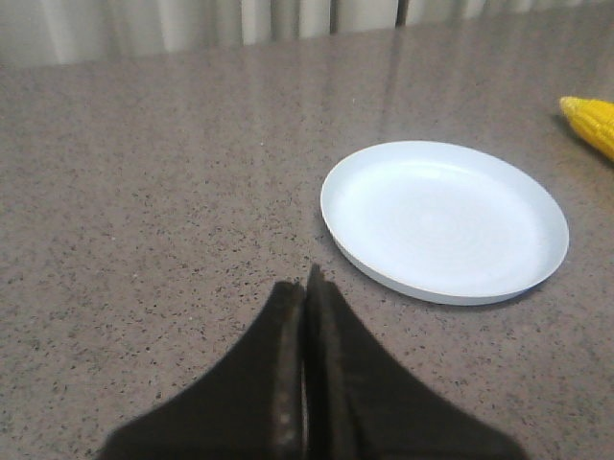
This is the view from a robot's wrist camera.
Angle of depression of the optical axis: 41°
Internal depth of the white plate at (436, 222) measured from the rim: 2 centimetres
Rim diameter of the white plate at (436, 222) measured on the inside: 17 centimetres
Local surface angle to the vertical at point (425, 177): 81°
